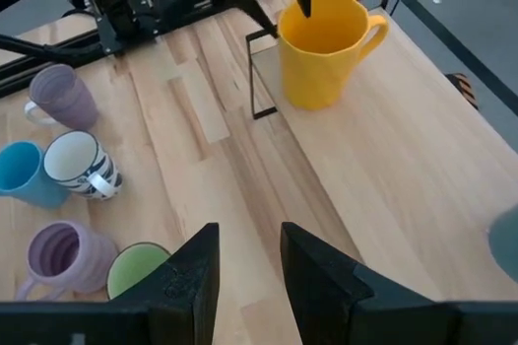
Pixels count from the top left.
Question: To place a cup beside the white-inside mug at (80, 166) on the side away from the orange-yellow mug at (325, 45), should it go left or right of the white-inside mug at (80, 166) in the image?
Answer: left

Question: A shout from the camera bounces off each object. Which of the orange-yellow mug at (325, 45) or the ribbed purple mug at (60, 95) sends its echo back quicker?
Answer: the orange-yellow mug

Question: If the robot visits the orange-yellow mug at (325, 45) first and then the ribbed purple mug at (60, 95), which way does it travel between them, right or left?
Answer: left

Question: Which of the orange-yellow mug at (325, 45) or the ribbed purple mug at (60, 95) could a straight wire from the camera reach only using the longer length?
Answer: the ribbed purple mug

